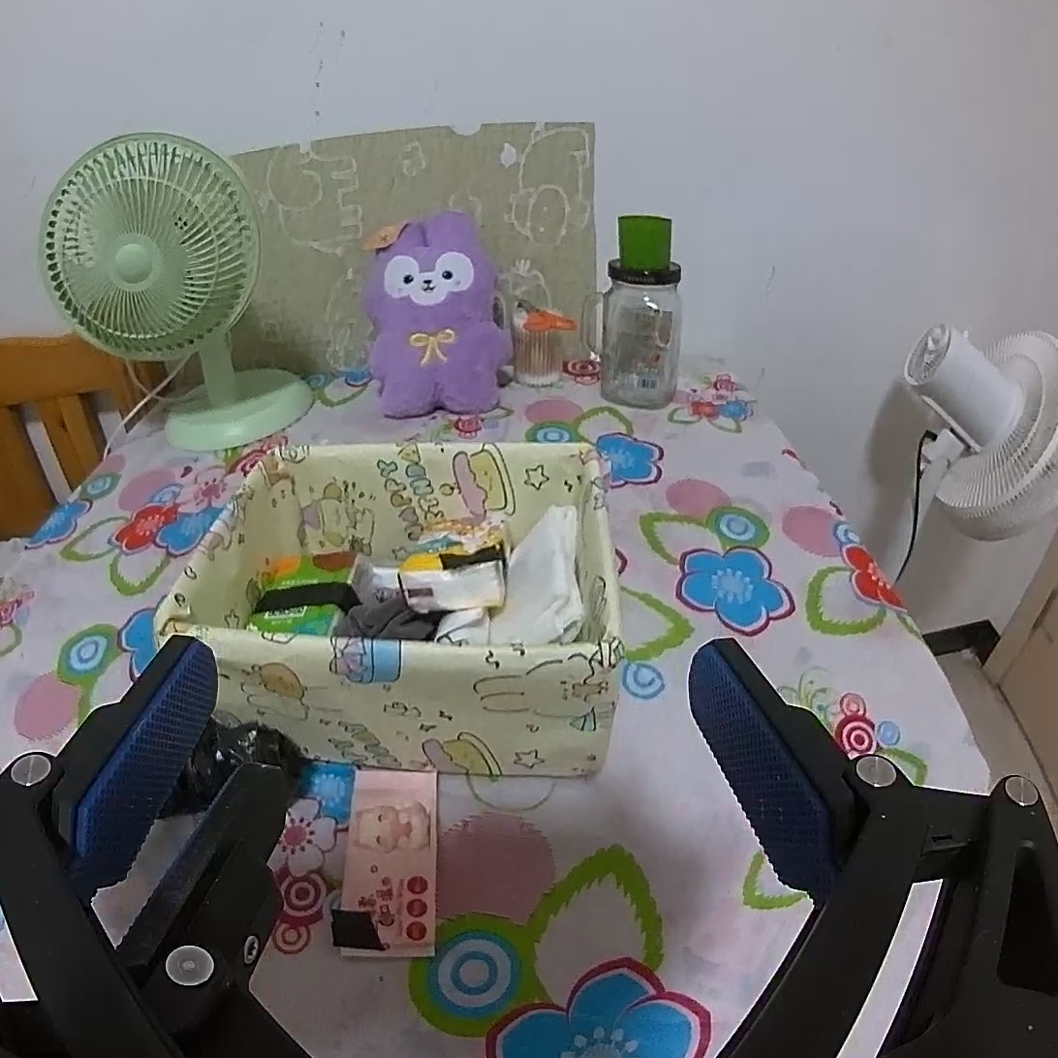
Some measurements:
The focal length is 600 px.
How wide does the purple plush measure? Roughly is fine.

Maybe 125 mm.

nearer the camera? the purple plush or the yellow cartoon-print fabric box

the yellow cartoon-print fabric box

